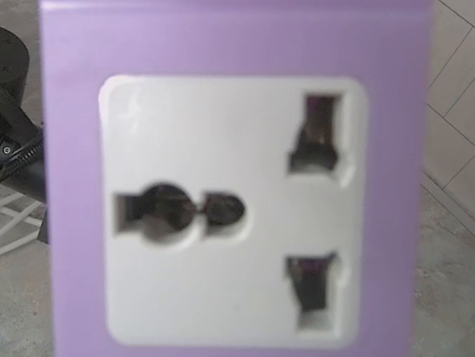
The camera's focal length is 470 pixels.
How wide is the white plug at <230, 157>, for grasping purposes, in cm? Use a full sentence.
To fit around the white plug at <230, 157>, the fingers should spread 4 centimeters.

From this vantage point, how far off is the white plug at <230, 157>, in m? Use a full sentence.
The estimated depth of the white plug at <230, 157> from the camera is 0.06 meters.

